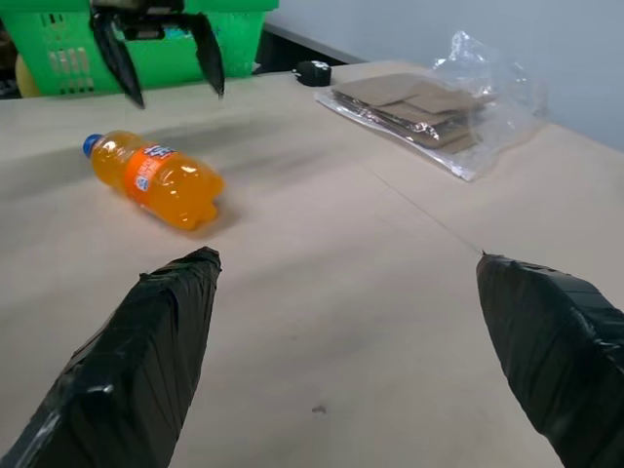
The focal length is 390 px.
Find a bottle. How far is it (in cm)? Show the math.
Location: (176, 187)
Endpoints: (138, 203), (166, 148)
Size in the image = sqrt((166 - 138)^2 + (203 - 148)^2) = 62 px
Physical size ≈ 5.3 cm
Depth = focal length * physical size / size in the image = 390 * 5.3 / 62 = 33.3 cm
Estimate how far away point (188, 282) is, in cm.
8.1
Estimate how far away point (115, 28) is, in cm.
31.9
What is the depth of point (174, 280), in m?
0.077
